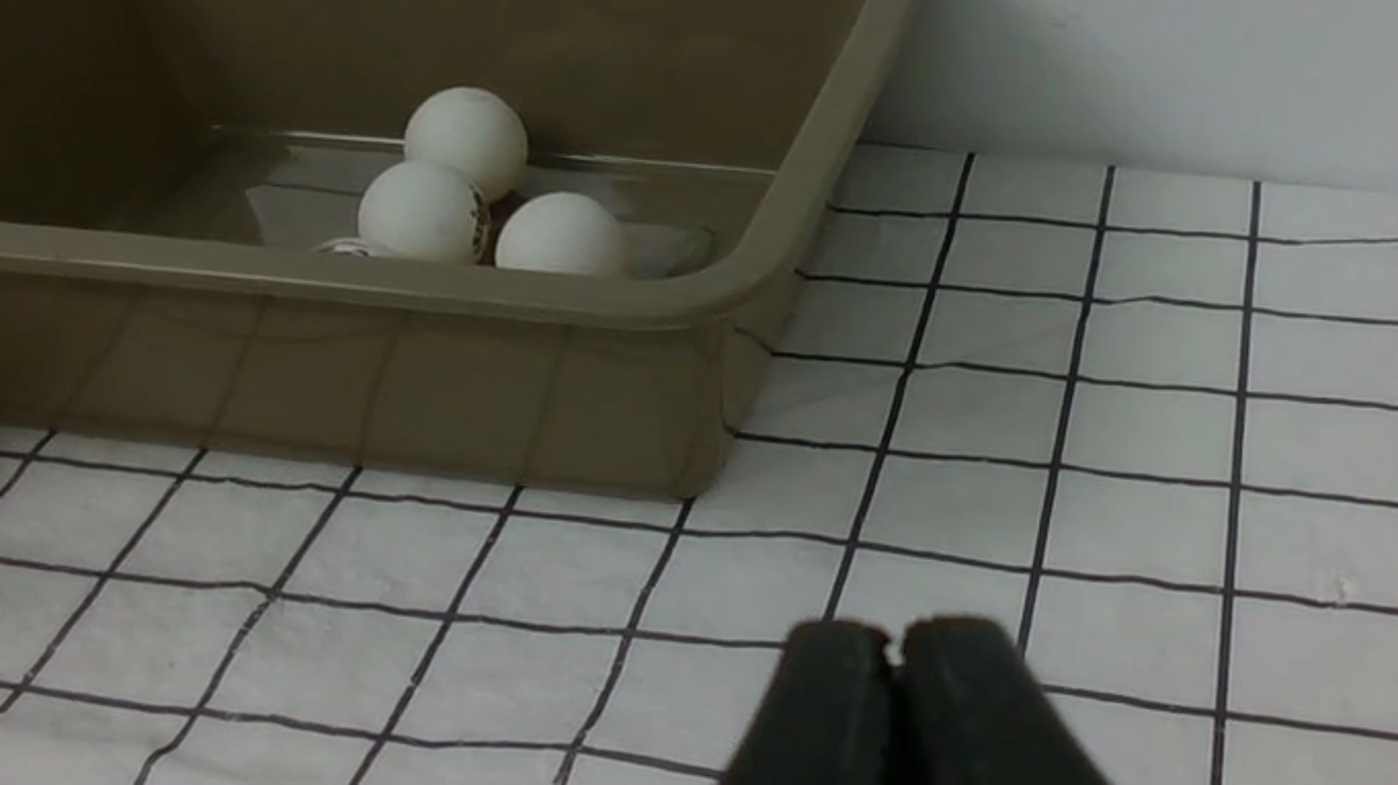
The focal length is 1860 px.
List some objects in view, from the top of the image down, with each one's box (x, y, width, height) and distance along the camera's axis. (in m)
white ball: [404, 86, 125, 113], 0.616 m
white ball: [357, 160, 131, 102], 0.570 m
white ball: [496, 193, 131, 84], 0.561 m

